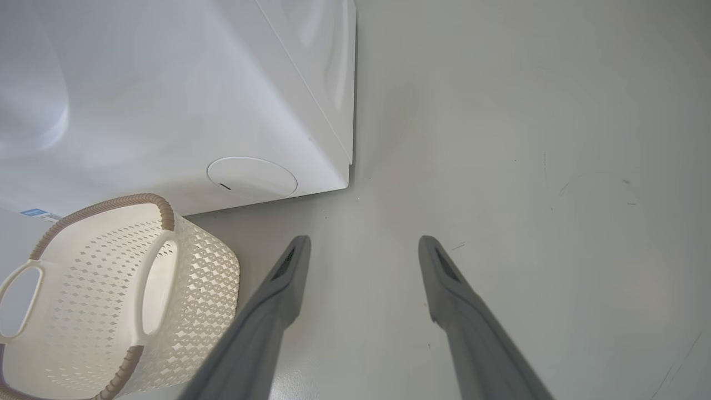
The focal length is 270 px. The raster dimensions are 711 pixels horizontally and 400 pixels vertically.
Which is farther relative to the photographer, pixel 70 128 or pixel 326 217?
pixel 326 217

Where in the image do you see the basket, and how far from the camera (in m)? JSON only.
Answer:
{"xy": [205, 278], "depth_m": 0.313}

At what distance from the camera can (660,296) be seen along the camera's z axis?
0.23m

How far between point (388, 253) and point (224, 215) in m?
0.28

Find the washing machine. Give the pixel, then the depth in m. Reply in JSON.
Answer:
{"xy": [167, 84], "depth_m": 0.204}

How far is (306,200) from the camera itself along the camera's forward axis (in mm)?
403

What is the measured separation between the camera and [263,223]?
412 mm

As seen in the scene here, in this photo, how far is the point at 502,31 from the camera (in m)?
0.42

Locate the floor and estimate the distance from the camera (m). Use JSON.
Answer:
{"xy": [527, 167], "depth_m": 0.318}

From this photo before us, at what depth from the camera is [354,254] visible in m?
0.34

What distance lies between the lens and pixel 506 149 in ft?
1.10

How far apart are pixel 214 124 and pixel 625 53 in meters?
0.51

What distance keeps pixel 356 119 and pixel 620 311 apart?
387 mm

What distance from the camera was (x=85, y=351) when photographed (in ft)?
1.24

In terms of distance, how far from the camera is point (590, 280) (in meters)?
0.25

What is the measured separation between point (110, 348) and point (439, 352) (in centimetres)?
48.6

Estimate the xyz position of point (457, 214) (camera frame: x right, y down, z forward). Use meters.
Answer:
(0.121, 0.018, 0.321)

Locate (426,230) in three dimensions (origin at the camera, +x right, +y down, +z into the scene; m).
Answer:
(0.086, 0.037, 0.325)

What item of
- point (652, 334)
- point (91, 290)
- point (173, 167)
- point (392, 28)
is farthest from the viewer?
point (392, 28)

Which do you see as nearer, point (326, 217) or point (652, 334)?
point (652, 334)
